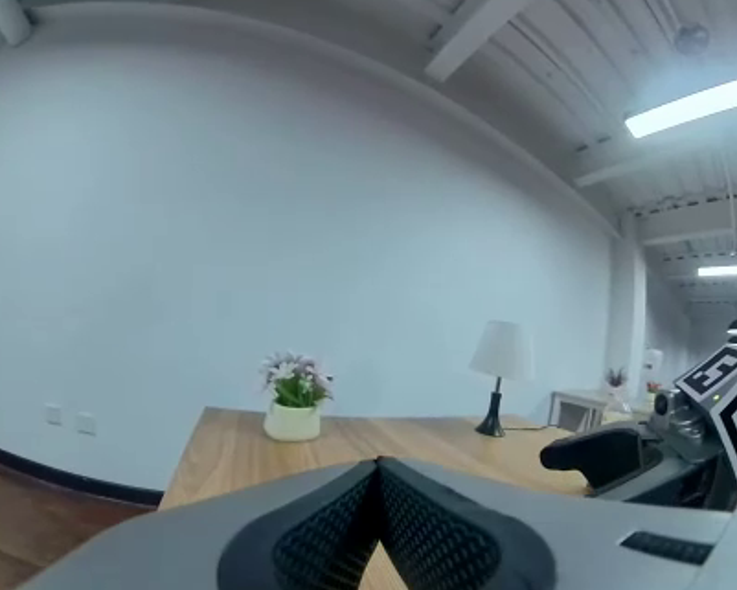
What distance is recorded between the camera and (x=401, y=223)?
151.6 centimetres

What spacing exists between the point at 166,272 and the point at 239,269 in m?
0.33

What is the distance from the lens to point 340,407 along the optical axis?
4.411 feet

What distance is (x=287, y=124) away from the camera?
1.30 metres

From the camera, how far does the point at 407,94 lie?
1.58 meters

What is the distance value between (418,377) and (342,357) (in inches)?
18.42

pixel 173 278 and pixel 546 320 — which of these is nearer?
pixel 173 278

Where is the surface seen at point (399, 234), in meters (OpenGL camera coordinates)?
(0.171, 0.337, -1.511)

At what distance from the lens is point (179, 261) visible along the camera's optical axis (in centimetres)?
110.7

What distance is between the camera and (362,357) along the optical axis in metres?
1.40

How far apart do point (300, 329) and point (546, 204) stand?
219.7 cm

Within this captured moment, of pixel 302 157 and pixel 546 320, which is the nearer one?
pixel 302 157

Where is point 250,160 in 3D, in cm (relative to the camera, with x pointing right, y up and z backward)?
(-56.9, 65.0, -123.2)

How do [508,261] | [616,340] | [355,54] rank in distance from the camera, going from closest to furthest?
[355,54], [508,261], [616,340]

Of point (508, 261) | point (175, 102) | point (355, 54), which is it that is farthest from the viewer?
point (508, 261)

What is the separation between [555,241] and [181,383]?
277.6cm

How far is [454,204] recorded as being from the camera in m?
1.67

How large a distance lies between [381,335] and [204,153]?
1.26 m

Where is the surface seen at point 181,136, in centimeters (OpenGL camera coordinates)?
(-89.7, 76.2, -110.7)

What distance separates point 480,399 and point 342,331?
1.07 metres

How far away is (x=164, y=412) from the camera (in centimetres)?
104.1

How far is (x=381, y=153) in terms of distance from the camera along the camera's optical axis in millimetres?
1490

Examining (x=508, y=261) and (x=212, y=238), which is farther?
(x=508, y=261)
